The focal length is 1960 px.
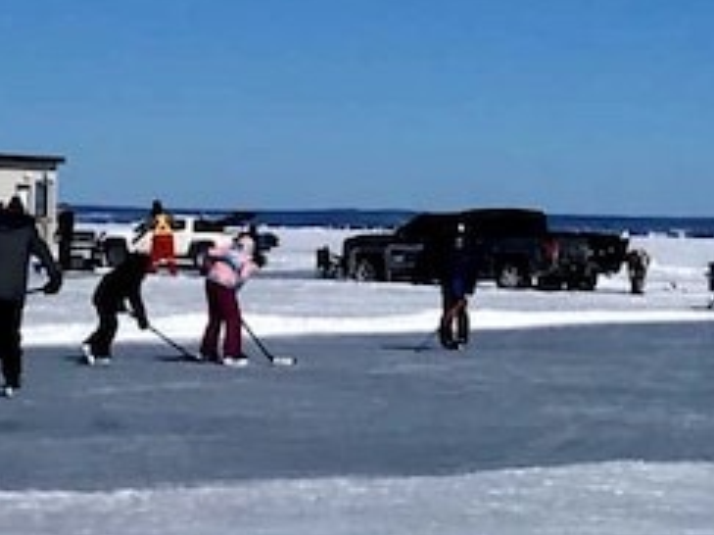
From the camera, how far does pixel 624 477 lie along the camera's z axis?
39.6 ft

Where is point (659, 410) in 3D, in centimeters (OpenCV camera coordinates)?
(260, 123, 1677)

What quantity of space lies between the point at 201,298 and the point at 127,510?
77.6 feet

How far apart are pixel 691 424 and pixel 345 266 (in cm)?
3206

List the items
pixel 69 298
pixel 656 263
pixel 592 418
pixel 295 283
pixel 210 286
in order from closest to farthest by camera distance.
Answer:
pixel 592 418 < pixel 210 286 < pixel 69 298 < pixel 295 283 < pixel 656 263

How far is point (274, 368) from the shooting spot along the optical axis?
2093 cm

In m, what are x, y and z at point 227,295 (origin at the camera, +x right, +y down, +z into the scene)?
(-1.36, 0.29, 21.07)

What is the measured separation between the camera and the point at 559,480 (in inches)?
468

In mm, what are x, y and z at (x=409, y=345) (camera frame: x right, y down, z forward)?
(680, 997, 25251)

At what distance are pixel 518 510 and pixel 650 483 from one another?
150 cm

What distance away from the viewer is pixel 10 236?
16772 millimetres

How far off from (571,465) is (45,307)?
1806 cm

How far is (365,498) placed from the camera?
11.0 metres

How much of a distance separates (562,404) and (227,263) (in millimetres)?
5119

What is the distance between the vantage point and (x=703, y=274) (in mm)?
59552

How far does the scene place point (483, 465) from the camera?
12747 millimetres

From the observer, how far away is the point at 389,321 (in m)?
29.4

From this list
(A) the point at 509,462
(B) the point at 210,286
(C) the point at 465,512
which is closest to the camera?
(C) the point at 465,512

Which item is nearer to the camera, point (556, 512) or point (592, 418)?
point (556, 512)

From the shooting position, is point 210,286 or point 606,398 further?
point 210,286

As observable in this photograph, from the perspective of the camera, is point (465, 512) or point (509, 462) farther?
point (509, 462)

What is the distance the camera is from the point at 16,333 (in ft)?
55.1

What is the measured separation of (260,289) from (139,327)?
13.6m
